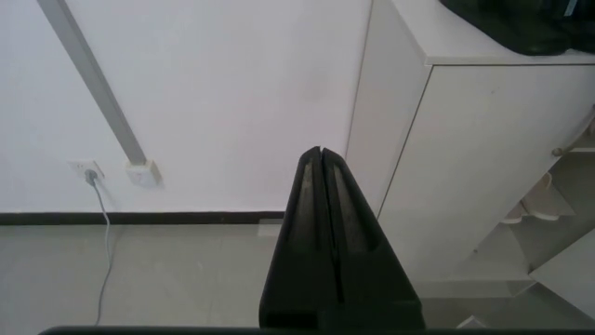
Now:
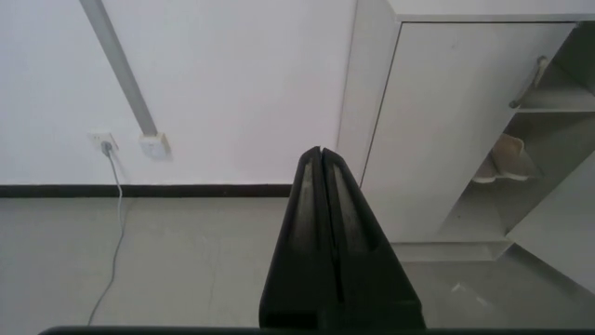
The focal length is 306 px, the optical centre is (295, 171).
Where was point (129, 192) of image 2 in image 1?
[117, 219]
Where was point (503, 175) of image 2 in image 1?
[531, 214]
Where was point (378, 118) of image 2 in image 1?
[397, 168]
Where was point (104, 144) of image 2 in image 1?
[88, 173]
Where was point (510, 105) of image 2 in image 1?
[554, 153]
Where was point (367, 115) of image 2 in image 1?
[382, 160]
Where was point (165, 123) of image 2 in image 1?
[154, 151]
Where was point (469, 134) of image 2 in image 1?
[502, 182]
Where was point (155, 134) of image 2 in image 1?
[144, 162]
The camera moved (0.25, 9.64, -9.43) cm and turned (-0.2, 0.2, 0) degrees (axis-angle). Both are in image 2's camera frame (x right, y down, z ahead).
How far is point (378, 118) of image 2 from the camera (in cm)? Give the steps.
In image 1: (397, 168)
Lens distortion: small
With the camera's turn undone = (397, 168) rotated by (0.2, -0.2, 0) degrees = (396, 167)
Shift in y = 167 - 118 = 49 px
Pixels from centre = 167 - 171 = -4 px
Depth = (focal length * move down - pixels from centre * move ahead) / shift = (306 * 9.64 - (-4) * (-9.43)) / 49 = (2949.84 - 37.72) / 49 = 2912.12 / 49 = 59.4 cm
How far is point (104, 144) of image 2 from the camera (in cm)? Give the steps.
In image 1: (88, 173)
Lens distortion: small
With the camera's turn undone = (88, 173) rotated by (0.2, -0.2, 0) degrees = (86, 172)
Shift in y = 172 - 144 = 28 px
Pixels from centre = 172 - 171 = 1 px
Depth = (focal length * move down - pixels from centre * move ahead) / shift = (306 * 9.64 - 1 * (-9.43)) / 28 = (2949.84 - (-9.43)) / 28 = 2959.27 / 28 = 105.7 cm
